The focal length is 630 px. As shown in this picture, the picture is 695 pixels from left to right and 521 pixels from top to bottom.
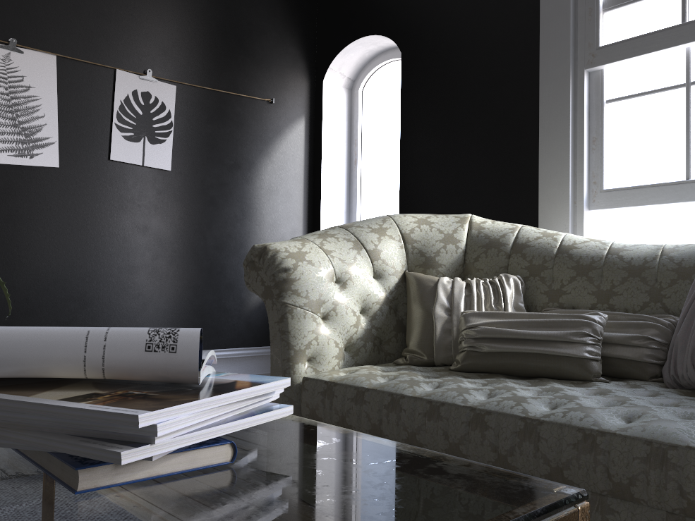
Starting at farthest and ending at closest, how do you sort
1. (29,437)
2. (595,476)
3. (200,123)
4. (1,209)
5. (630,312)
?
(200,123) > (1,209) > (630,312) > (595,476) > (29,437)

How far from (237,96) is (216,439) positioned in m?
4.14

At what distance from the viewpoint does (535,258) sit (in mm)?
2721

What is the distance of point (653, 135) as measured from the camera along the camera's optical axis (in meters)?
3.03

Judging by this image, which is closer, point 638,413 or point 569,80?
point 638,413

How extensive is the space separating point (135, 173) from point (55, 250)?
70cm

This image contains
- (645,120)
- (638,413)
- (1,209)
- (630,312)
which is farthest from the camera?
(1,209)

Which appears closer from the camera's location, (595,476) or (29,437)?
(29,437)

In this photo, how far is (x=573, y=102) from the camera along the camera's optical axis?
3.26m

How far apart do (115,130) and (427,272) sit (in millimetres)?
2233

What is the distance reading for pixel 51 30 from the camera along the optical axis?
12.0 ft

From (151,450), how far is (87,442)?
6 cm

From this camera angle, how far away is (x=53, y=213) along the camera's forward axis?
362 cm

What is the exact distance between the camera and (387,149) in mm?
4853

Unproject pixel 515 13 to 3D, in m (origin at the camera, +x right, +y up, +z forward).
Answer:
(0.98, 1.44, 3.67)

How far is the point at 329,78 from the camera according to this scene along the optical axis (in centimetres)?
496

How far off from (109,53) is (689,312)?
137 inches

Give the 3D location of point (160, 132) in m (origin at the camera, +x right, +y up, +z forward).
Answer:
(-1.21, 0.83, 4.07)

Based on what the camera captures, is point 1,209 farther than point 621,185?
Yes

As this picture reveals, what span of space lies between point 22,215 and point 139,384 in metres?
3.29

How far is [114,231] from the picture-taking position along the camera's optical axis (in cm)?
387

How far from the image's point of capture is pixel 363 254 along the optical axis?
2.75 meters

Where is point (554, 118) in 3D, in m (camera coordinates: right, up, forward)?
(1.09, 0.75, 3.30)
